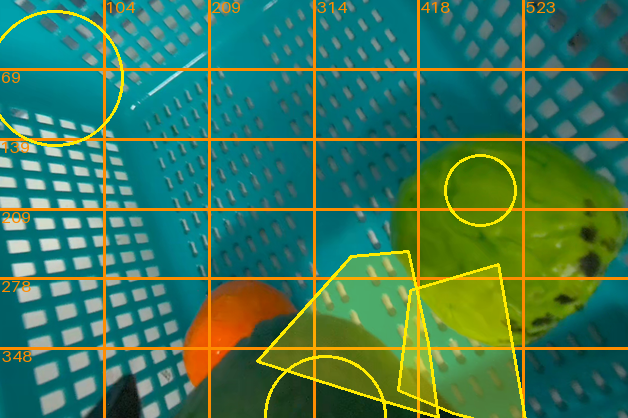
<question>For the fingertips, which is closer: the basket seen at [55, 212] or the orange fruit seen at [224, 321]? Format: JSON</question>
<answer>{"estimate": "orange fruit"}</answer>
